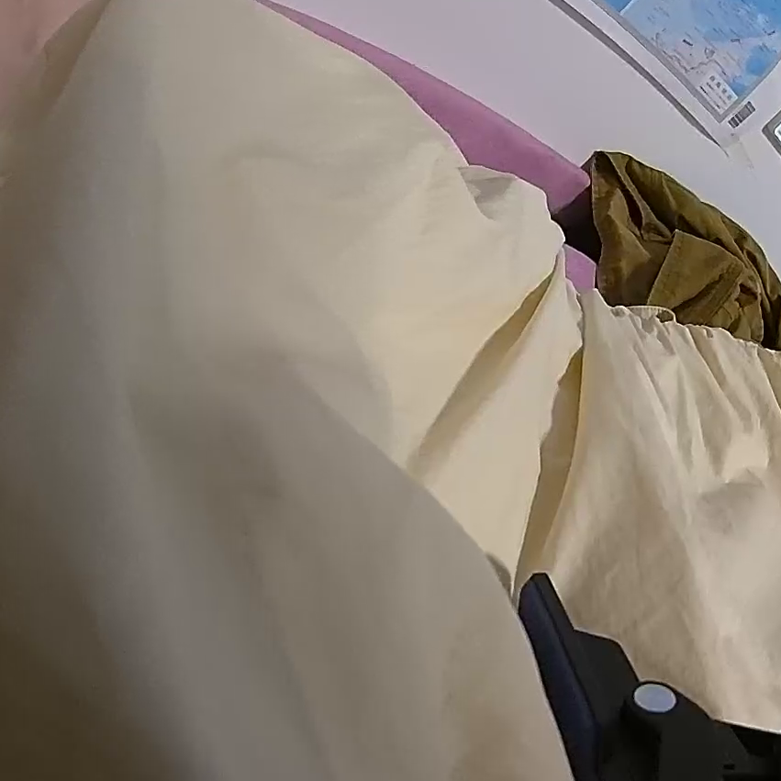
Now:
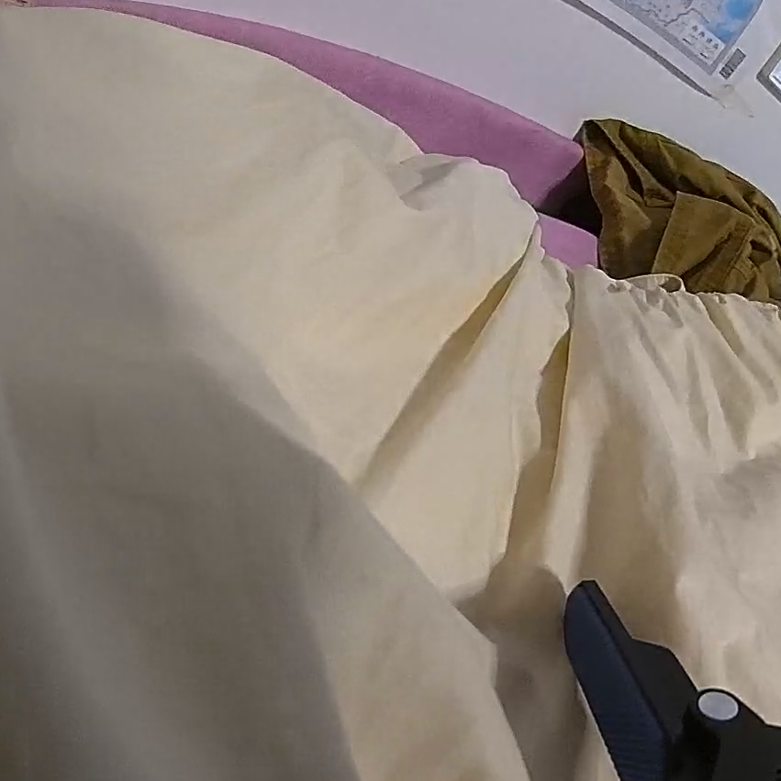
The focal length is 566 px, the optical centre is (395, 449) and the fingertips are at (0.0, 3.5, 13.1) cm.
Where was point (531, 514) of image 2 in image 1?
[555, 508]
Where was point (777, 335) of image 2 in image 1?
[756, 371]
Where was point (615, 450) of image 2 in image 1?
[621, 462]
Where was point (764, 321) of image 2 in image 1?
[746, 357]
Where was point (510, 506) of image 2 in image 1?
[538, 499]
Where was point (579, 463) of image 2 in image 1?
[591, 472]
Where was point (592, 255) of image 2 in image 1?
[592, 280]
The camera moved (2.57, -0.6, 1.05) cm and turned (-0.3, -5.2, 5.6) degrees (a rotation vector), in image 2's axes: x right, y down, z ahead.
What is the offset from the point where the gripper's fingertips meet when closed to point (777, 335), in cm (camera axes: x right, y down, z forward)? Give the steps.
Same point in image 1: (756, 371)
Lens distortion: too large to triangulate
Estimated depth ≈ 23.8 cm
Right of the camera ≈ 19.6 cm
Down from the camera ≈ -5.8 cm
From the fingertips = (right, down, depth) − fingertips = (19.6, -5.8, 23.8) − (0.0, 3.5, 13.1) = (19.6, -9.3, 10.7) cm
Would closing now pinch that exact spot? no
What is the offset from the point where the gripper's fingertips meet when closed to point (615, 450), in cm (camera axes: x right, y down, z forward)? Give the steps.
Same point in image 1: (621, 462)
Lens distortion: too large to triangulate
Estimated depth ≈ 13.5 cm
Right of the camera ≈ 5.5 cm
Down from the camera ≈ 0.0 cm
From the fingertips = (right, down, depth) − fingertips = (5.5, 0.0, 13.5) − (0.0, 3.5, 13.1) = (5.5, -3.5, 0.4) cm
Would closing now pinch that exact spot? no
